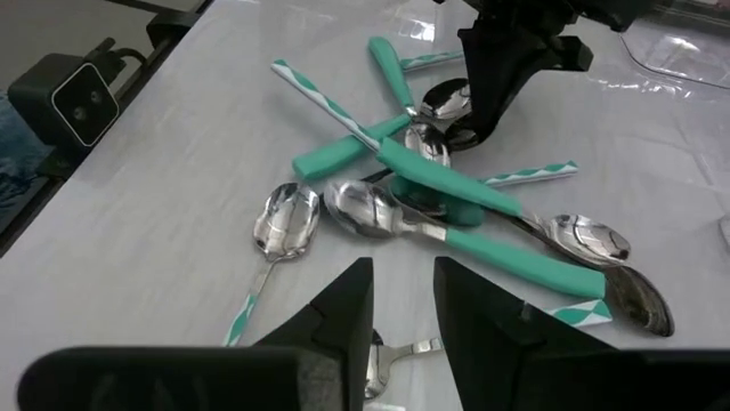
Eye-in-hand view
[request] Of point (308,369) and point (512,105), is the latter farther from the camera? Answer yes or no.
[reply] Yes
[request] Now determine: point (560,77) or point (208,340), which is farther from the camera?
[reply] Point (560,77)
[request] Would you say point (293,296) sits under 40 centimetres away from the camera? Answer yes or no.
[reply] Yes
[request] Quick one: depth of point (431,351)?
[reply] Approximately 20.8 centimetres
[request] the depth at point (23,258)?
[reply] Approximately 20.1 centimetres
